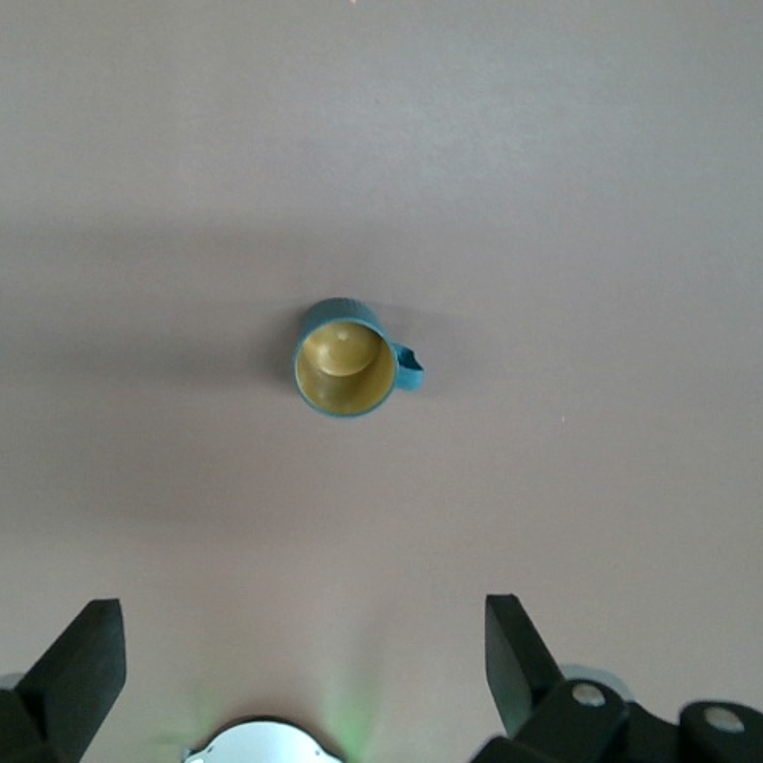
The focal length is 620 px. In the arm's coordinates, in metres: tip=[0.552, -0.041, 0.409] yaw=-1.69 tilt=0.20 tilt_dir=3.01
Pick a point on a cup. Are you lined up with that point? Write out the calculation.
Cup: at (347, 364)
Spot straight below the gripper: (328, 324)
Error right in the picture ≈ 0.015 m
Error up in the picture ≈ -0.050 m
Picture right, in the arm's axes = (cos(yaw), sin(yaw)) = (cos(-1.69), sin(-1.69)) = (-0.119, -0.993)
Picture up, in the arm's axes = (-sin(yaw), cos(yaw)) = (0.993, -0.119)
Move = error right × picture right + error up × picture up = 0.015 × (-0.119, -0.993) + (-0.050) × (0.993, -0.119) = (-0.051, -0.009) m
Goal = tip + move = (0.552, -0.041) + (-0.051, -0.009) = (0.501, -0.050) m
Distance to move = √((-0.051)² + (-0.009)²) = 0.052 m
Lined up (within 0.02 m)? 0.052 ≥ 0.02, so no
